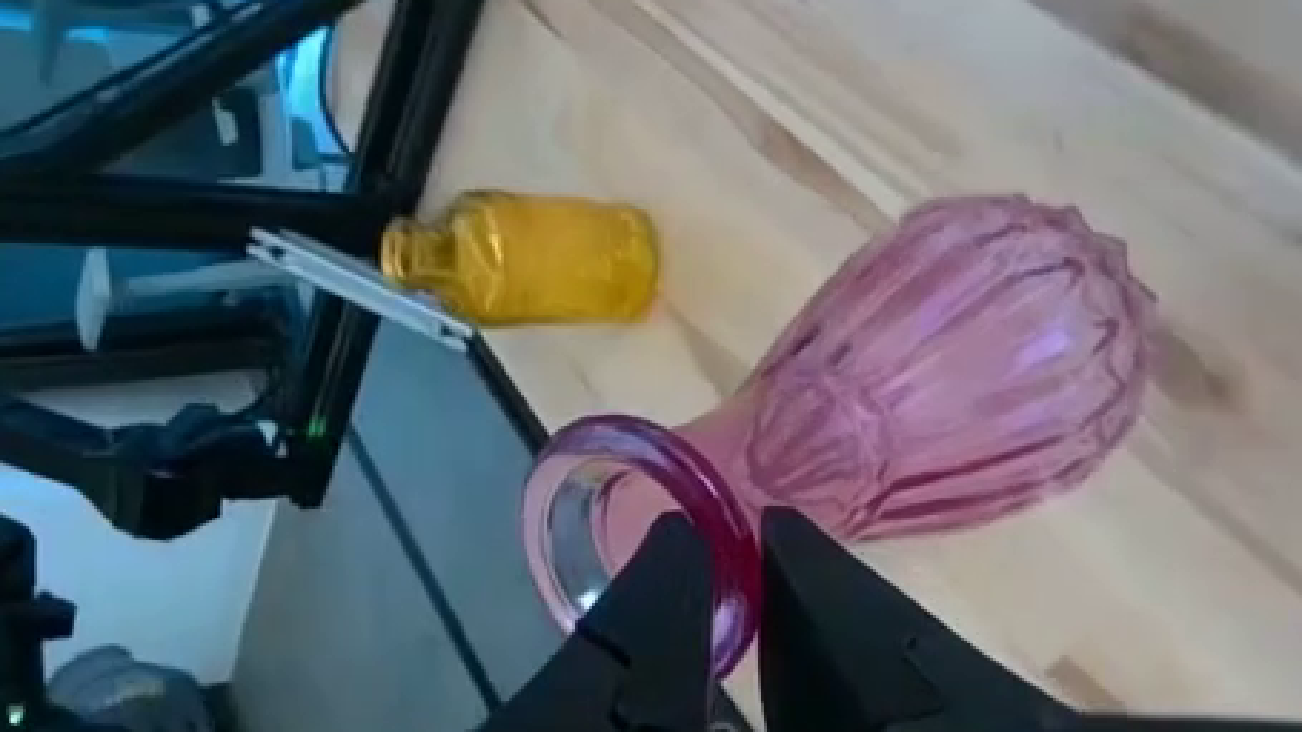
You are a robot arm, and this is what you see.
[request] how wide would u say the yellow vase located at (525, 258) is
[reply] About 5.8 centimeters.
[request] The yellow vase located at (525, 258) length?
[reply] My estimate is 13.3 centimeters.
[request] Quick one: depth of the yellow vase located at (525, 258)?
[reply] 42.3 centimeters, roughly.
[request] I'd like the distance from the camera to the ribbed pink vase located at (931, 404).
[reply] Maybe 13.7 centimeters.
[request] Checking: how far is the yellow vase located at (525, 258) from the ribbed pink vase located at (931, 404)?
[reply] Approximately 30.8 centimeters.
